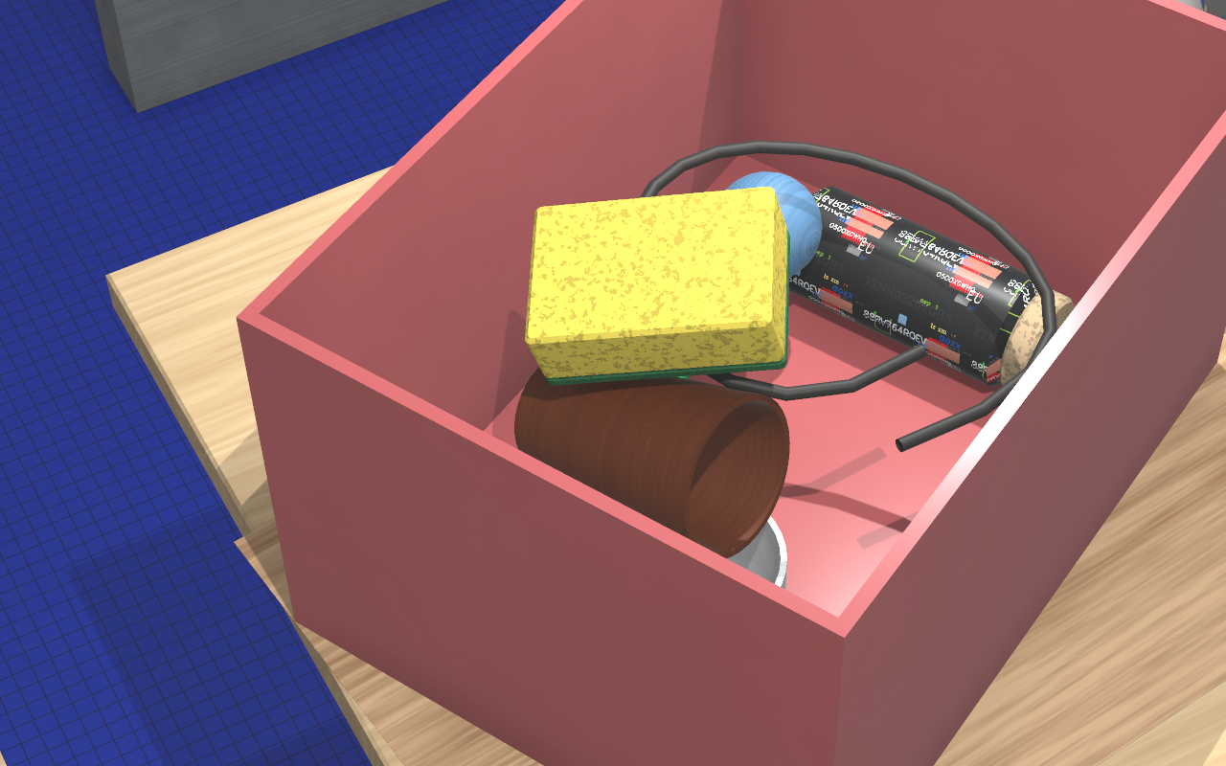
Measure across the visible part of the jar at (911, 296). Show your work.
Physical span ≈ 5.9 cm
Opposite edges: (892, 339), (940, 235)
Apparent span = √((940 - 892)² + (339 - 235)²) = 115 px
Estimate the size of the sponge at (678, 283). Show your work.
Physical span ≈ 11.5 cm
Opposite edges: (527, 295), (788, 276)
Apparent span = √((788 - 527)² + (295 - 276)²) = 262 px
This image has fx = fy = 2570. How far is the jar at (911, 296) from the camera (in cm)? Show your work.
Depth = focal length × physical span / apparent span = 2570 × 5.9 / 115 = 131.9 cm
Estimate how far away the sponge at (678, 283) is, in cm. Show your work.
Depth = focal length × physical span / apparent span = 2570 × 11.5 / 262 = 112.8 cm
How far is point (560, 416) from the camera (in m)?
1.17
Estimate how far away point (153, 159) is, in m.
2.63
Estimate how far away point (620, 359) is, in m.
1.13
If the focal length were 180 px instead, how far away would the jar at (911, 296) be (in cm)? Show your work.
Depth = focal length × physical span / apparent span = 180 × 5.9 / 115 = 9.2 cm
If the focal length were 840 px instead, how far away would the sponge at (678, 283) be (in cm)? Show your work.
Depth = focal length × physical span / apparent span = 840 × 11.5 / 262 = 36.9 cm
